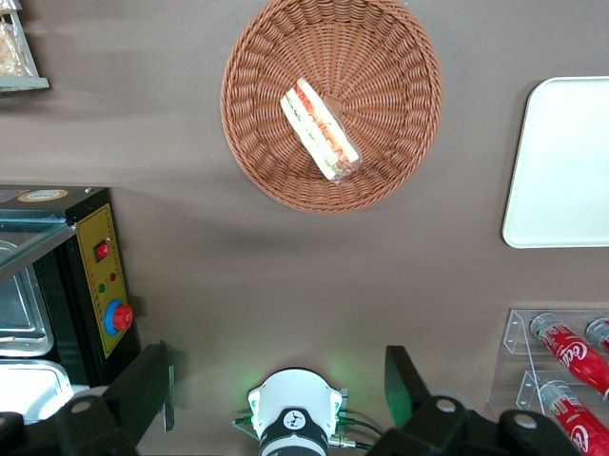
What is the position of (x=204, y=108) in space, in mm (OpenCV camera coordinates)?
(-151, -182, 538)

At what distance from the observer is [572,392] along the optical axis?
1.994 ft

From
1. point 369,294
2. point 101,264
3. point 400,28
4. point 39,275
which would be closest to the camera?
point 400,28

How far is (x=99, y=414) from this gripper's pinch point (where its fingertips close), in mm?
77

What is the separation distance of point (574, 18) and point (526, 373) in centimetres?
56.6

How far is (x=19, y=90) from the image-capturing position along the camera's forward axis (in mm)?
527

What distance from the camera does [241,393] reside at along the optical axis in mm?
748

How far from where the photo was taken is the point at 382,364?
72.0cm

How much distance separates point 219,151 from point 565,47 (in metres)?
0.511

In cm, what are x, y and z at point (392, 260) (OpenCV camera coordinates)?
(14.7, 4.8, 63.4)

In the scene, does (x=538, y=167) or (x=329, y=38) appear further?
(x=538, y=167)

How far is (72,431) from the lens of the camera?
0.094 m

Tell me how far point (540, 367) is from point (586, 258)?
0.221 meters

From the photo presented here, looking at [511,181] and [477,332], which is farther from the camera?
[477,332]

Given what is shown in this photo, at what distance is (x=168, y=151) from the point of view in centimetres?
56.2

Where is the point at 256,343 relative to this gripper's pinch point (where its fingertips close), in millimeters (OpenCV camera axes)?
(-84, 158, 537)

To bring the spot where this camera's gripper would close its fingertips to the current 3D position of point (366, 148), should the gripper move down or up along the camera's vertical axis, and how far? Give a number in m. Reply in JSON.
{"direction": "up", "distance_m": 0.178}

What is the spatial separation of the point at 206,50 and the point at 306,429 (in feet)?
1.972

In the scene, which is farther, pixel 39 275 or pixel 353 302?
pixel 353 302

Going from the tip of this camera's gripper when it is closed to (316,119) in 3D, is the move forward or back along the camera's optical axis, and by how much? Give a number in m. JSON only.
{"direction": "forward", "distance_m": 0.304}

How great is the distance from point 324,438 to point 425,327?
266 millimetres

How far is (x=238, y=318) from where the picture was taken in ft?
2.229

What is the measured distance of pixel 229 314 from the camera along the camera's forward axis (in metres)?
0.676

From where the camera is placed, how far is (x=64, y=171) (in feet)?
1.878

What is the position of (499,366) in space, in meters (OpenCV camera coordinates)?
(0.377, 0.262, 0.721)

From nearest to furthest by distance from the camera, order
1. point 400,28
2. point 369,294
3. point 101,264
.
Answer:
point 400,28, point 101,264, point 369,294

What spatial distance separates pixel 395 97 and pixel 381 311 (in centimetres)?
36.9
